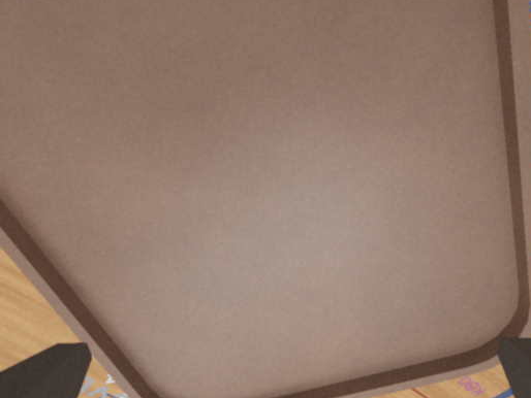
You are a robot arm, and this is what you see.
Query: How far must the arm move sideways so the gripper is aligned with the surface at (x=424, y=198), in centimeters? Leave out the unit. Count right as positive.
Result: +5
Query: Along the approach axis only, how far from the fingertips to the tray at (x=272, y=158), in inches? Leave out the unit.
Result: 2
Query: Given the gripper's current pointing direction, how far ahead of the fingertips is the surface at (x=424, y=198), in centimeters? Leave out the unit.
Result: 5
